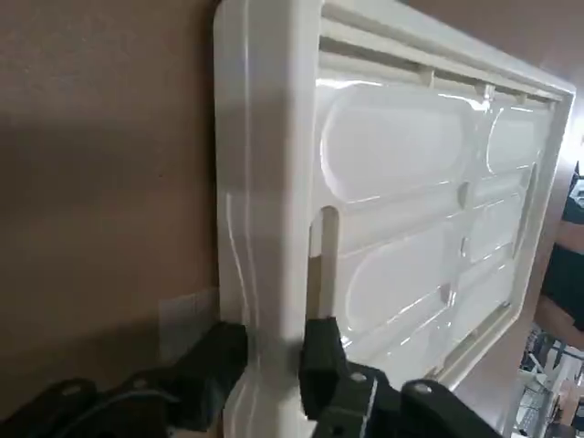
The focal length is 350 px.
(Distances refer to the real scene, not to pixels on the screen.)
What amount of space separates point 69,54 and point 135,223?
60 mm

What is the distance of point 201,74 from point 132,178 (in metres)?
0.05

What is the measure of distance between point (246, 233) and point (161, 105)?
2.27 inches

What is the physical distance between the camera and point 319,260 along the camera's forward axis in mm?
175

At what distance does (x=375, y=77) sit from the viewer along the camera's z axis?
16.3 cm

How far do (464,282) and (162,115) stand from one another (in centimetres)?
29.0

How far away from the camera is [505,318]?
16.58 inches

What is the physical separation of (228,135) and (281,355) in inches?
3.43

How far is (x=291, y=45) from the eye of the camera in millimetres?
109

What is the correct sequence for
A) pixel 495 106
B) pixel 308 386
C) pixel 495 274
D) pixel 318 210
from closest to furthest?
pixel 308 386 < pixel 318 210 < pixel 495 106 < pixel 495 274

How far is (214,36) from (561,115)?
0.41m

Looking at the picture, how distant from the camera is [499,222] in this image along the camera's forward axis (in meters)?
0.35

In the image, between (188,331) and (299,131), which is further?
(188,331)

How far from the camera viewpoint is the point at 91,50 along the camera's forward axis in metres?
0.11

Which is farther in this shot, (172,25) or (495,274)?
(495,274)

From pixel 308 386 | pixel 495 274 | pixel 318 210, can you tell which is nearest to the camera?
pixel 308 386

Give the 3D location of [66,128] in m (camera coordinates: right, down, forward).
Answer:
(-0.073, -0.030, 0.112)

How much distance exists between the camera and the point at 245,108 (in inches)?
4.99

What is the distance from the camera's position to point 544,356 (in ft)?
13.57

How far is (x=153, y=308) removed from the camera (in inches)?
5.89

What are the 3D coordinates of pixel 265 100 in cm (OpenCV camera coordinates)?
(-1.0, -4.1, 11.9)

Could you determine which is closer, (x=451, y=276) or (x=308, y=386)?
(x=308, y=386)

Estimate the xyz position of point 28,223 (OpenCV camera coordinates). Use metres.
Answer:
(-0.085, 0.000, 0.112)
